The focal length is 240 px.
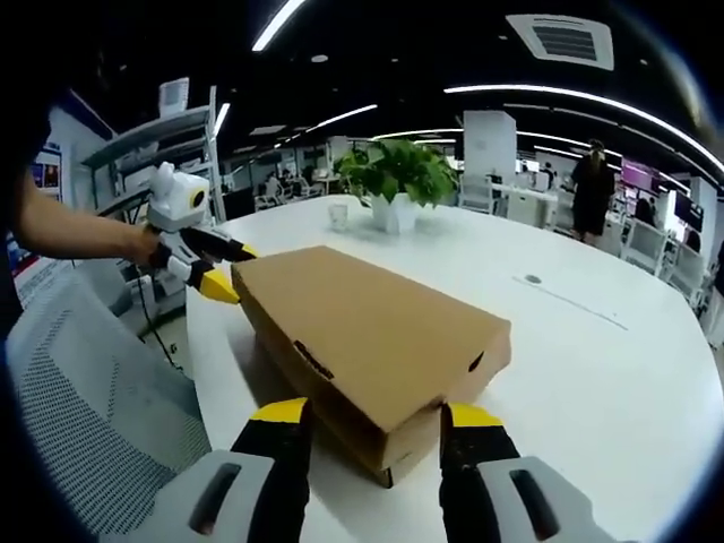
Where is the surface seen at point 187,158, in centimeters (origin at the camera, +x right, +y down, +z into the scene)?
(-268.1, -190.1, 228.0)

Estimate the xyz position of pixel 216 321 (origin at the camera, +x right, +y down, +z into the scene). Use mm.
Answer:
(-279, 57, 361)

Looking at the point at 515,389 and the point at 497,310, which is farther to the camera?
the point at 497,310

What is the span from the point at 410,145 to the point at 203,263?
61.6 cm

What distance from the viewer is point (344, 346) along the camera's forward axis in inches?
5.13

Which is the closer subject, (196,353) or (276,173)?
(196,353)

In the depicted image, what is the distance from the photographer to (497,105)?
3.536 metres

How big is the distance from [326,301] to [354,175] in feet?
1.920

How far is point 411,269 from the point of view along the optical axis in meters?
0.499

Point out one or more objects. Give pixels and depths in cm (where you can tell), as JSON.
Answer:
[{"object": "grey mesh chair", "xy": [91, 419]}, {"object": "potted plant", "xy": [396, 181], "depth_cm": 58.2}]

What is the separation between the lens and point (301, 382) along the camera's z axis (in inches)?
5.37

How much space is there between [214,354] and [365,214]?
0.885 meters

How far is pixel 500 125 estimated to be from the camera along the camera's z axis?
3776 millimetres

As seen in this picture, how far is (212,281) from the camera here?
0.207m

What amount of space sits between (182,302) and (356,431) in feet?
8.302

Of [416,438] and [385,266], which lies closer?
[416,438]

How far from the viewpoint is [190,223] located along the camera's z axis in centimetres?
23.4

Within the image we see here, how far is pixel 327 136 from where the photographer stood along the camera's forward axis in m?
5.507
